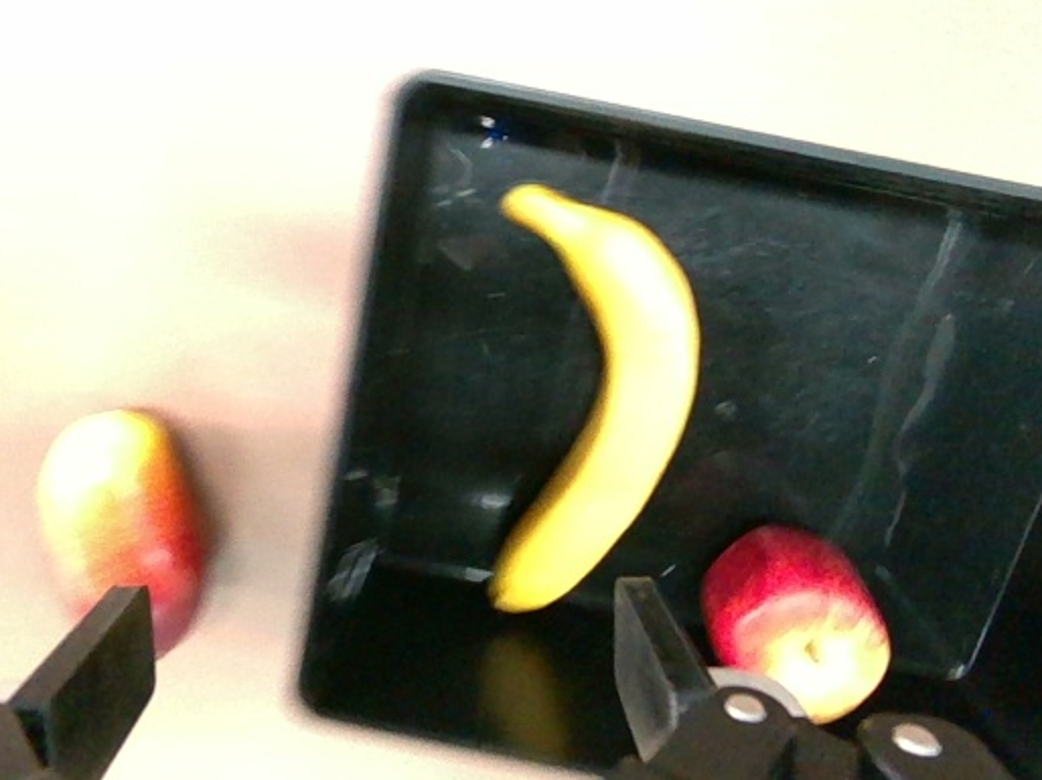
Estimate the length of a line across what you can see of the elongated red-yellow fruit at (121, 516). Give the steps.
True span ≈ 11.6 cm
Edges: (87, 418), (167, 650)
Span in pixels = √((167 − 87)² + (650 − 418)²) = 245 px
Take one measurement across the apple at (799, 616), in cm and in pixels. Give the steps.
True span ≈ 6.6 cm
Edges: (764, 675), (840, 551)
Span in pixels = √((840 − 764)² + (675 − 551)²) = 145 px
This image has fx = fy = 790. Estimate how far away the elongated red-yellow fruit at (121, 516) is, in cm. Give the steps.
Distance = focal length × true span ÷ span in pixels = 790 × 11.6 ÷ 245 = 37.4 cm
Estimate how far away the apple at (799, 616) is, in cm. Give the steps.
Distance = focal length × true span ÷ span in pixels = 790 × 6.6 ÷ 145 = 36.0 cm
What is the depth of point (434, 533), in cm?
39.1
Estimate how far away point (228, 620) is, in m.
0.418
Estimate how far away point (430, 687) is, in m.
0.332
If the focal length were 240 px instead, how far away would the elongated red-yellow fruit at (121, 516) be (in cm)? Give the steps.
Distance = focal length × true span ÷ span in pixels = 240 × 11.6 ÷ 245 = 11.4 cm
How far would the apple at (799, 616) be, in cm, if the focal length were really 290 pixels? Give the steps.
Distance = focal length × true span ÷ span in pixels = 290 × 6.6 ÷ 145 = 13.2 cm
